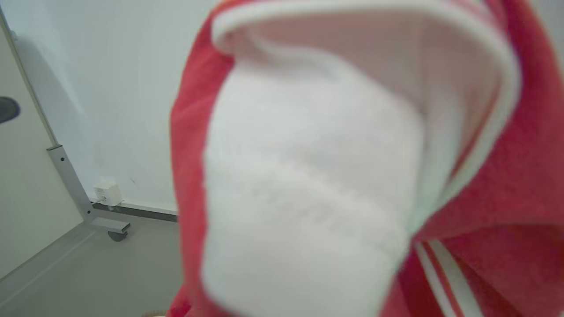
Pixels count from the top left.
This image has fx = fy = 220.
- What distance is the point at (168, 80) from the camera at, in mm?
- Around 624 millimeters
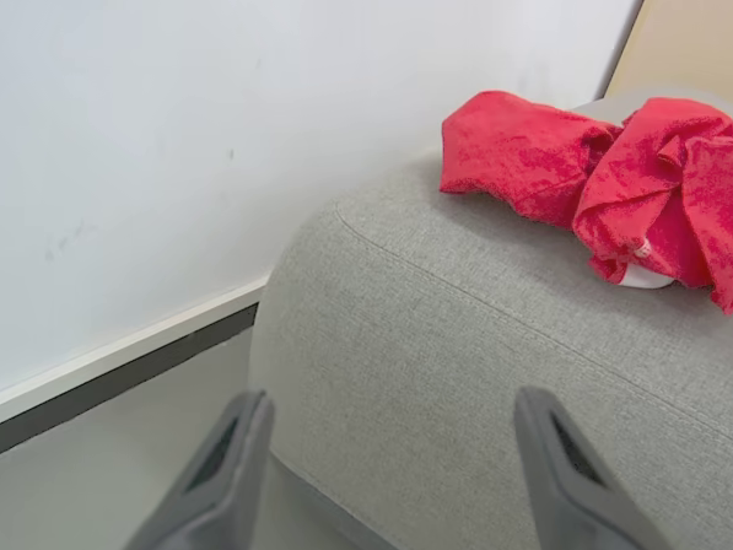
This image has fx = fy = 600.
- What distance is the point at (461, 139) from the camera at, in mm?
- Around 453 millimeters
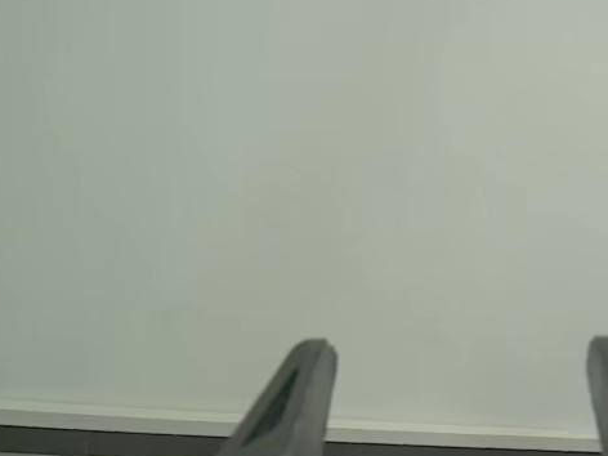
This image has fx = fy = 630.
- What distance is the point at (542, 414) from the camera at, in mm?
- Around 733 millimeters
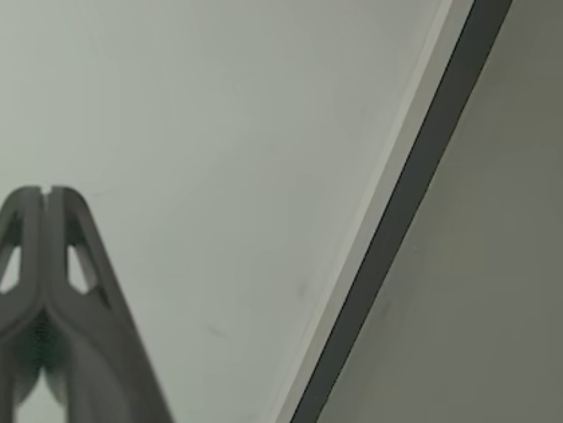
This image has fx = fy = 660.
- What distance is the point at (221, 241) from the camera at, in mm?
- Around 801 millimeters
